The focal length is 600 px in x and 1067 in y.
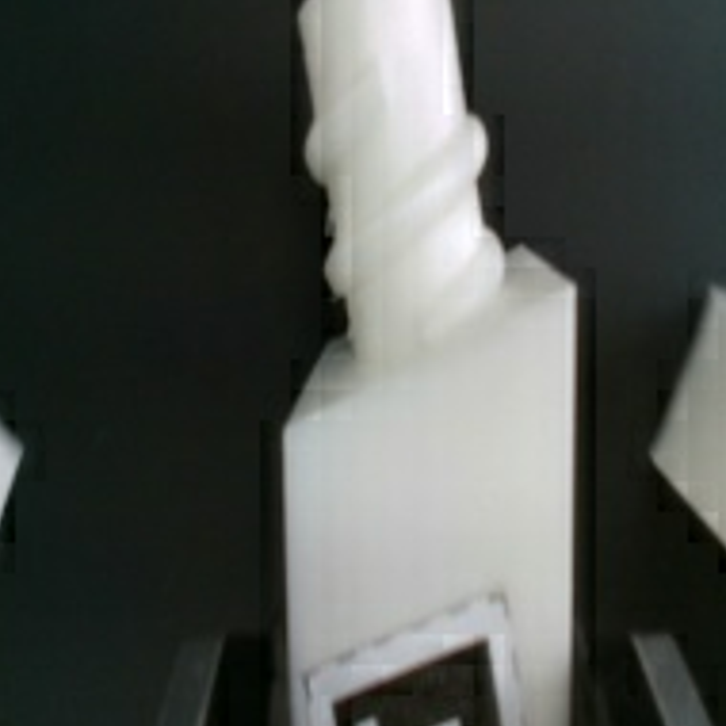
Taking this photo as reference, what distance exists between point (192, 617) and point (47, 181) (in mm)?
54

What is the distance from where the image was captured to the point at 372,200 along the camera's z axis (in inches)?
2.65

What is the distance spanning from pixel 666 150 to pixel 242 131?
77 millimetres

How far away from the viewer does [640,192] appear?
107 mm

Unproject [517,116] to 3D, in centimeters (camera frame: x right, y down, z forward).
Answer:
(2.8, -2.5, 10.8)

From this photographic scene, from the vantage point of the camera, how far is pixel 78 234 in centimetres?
11.6

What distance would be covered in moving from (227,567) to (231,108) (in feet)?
0.163

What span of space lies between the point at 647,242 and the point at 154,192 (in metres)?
0.091

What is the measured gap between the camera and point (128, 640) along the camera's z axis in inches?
4.86

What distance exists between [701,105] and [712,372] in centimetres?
2.7

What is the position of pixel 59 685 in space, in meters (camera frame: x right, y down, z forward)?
(-0.061, 0.037, 0.125)

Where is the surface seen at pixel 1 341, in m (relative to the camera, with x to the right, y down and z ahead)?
(-0.069, -0.002, 0.119)

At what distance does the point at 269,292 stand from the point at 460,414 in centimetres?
5.7

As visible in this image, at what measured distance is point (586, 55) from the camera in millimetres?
106

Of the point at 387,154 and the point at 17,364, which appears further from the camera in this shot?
the point at 17,364

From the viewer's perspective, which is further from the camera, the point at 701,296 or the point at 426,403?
the point at 701,296

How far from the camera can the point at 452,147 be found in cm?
6.7

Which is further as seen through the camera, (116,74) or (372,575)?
(116,74)

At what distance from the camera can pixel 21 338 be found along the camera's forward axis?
118mm

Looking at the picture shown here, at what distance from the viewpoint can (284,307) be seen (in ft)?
0.375

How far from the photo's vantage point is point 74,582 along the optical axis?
0.403ft
